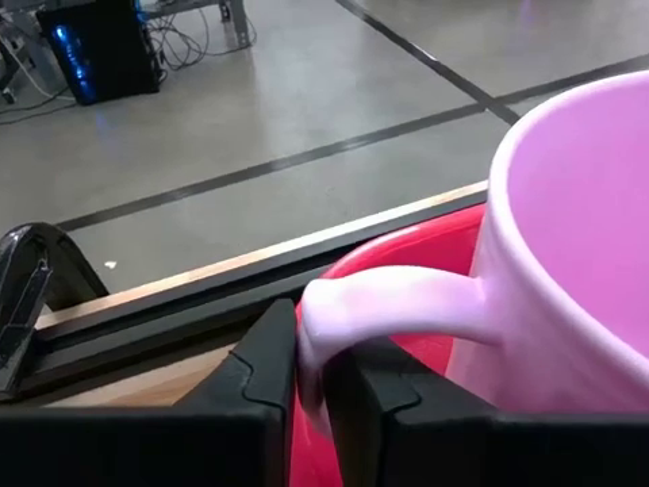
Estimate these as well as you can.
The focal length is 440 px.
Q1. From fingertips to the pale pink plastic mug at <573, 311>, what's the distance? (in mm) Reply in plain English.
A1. The gap from the gripper tips to the pale pink plastic mug at <573, 311> is around 59 millimetres.

